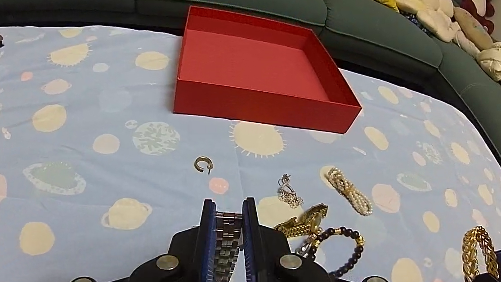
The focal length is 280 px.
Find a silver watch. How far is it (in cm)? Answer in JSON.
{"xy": [225, 247], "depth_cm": 12.5}
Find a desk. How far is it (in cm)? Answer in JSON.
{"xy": [6, 153], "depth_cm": 23.0}
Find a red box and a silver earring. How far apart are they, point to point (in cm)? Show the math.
Red box: at (261, 103), depth ≈ 32.4 cm
Silver earring: at (288, 192), depth ≈ 28.2 cm
Offset across the image ≈ 10.1 cm
Depth offset = 32.4 - 28.2 = 4.2 cm
Total distance = sqrt(offset across the image^2 + depth offset^2) = sqrt(10.1^2 + 4.2^2) = 10.9 cm
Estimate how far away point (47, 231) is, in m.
0.19
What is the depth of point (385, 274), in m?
0.23
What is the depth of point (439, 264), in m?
0.25
